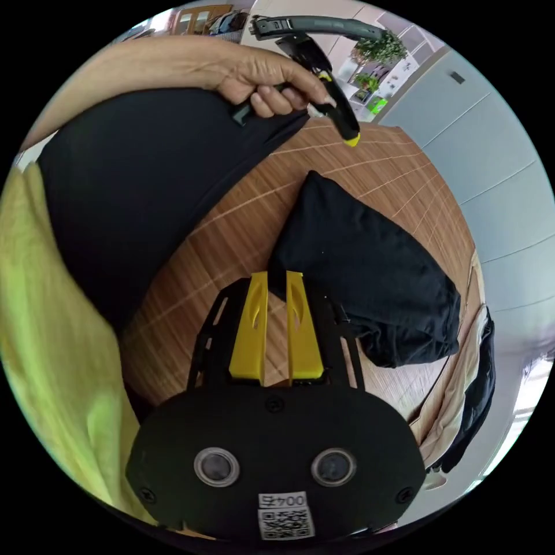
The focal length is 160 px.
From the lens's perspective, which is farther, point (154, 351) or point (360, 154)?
point (360, 154)

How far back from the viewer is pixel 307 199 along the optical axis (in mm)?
212

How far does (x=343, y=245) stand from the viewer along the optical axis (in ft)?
0.715

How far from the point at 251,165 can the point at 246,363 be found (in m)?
0.257

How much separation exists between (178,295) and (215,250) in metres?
0.071

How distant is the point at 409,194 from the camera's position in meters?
0.327

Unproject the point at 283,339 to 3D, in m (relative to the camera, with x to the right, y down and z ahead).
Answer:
(0.004, 0.069, 0.189)

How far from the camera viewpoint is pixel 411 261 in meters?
0.249

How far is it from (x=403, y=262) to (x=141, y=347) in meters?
0.428

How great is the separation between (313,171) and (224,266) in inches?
8.08

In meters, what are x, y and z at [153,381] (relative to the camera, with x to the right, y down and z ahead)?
(-0.164, 0.128, 0.146)

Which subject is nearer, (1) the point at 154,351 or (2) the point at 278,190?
(1) the point at 154,351

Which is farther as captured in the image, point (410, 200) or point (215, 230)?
point (410, 200)

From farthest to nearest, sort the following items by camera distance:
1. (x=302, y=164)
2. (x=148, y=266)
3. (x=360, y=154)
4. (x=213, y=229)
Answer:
(x=360, y=154) → (x=302, y=164) → (x=213, y=229) → (x=148, y=266)

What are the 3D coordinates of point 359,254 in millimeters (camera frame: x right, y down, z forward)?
(118, -42, 221)

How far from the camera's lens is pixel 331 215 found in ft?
0.722

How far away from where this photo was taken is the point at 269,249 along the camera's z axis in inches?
7.90

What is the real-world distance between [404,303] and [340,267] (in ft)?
0.461

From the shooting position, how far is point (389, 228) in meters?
0.245

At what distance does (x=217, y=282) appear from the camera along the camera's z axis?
0.600 feet

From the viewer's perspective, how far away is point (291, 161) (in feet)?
0.763

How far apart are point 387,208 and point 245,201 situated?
285 mm

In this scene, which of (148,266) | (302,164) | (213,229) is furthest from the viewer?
(302,164)
